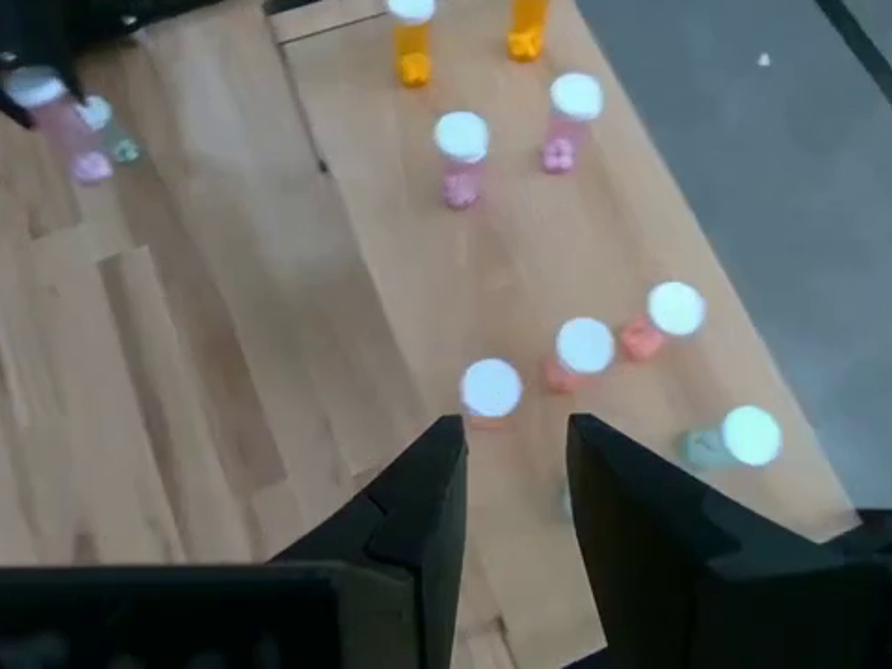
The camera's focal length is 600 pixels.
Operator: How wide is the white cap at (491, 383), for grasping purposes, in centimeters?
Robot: approximately 2.6 centimeters
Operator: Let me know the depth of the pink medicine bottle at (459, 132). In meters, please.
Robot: approximately 0.304 meters
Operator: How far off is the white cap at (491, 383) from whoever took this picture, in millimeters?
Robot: approximately 268 millimeters
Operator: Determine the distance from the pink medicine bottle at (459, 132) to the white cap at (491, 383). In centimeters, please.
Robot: approximately 13.0 centimeters
